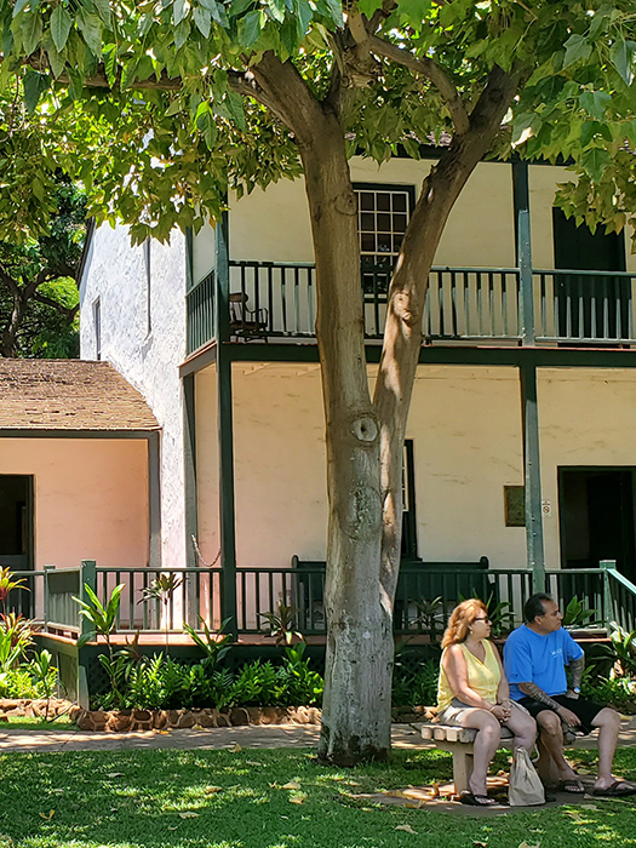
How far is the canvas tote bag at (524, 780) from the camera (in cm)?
778.9
